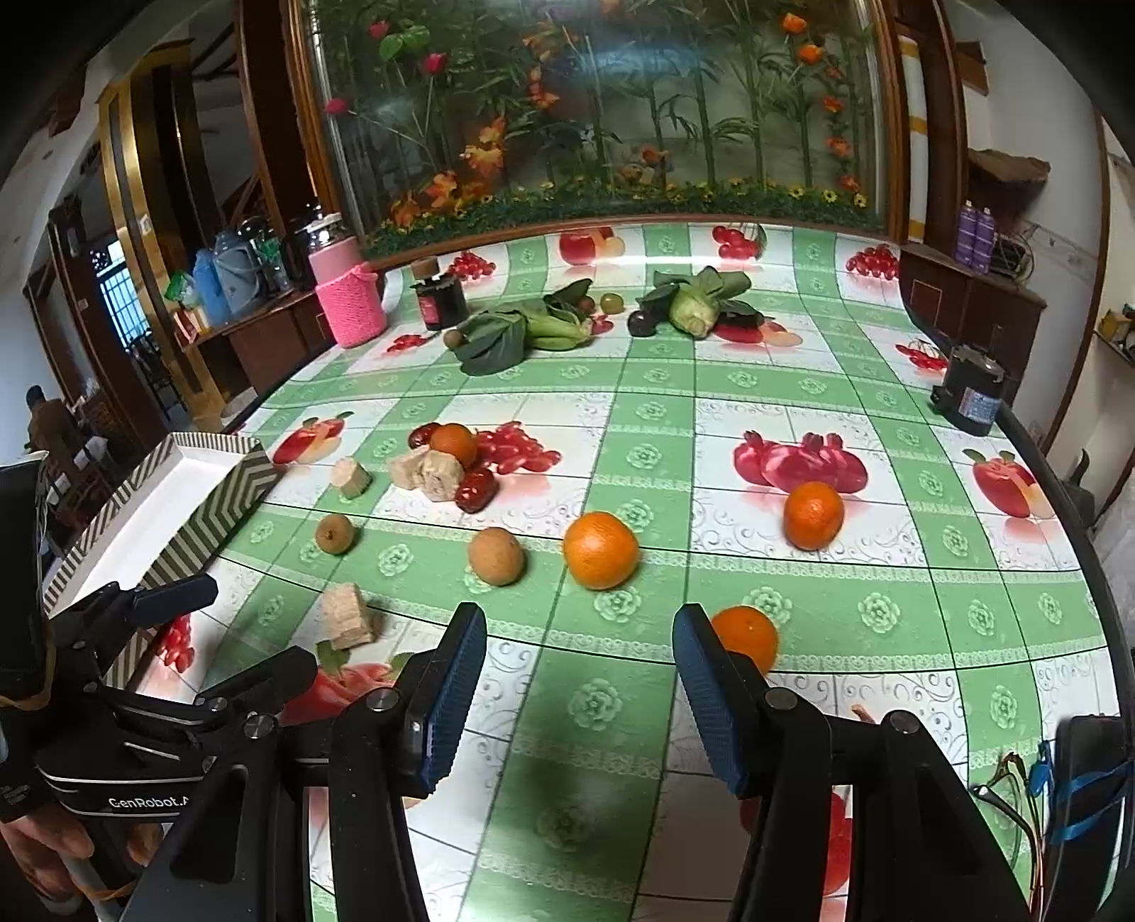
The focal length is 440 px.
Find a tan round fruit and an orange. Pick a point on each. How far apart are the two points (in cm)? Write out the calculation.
Tan round fruit: at (494, 552), depth ~ 19.9 cm
Orange: at (601, 549), depth ~ 18.3 cm
Offset in the image plane ~ 4.8 cm
Depth offset = 19.9 - 18.3 = 1.6 cm
Total distance = sqrt(offset in the image plane**2 + depth offset**2) = sqrt(4.8**2 + 1.6**2) = 5.1 cm
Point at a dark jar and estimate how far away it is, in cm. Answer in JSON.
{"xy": [443, 308], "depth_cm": 47.5}
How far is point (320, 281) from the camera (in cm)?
45.2
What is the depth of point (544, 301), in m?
0.401
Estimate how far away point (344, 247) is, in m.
0.432
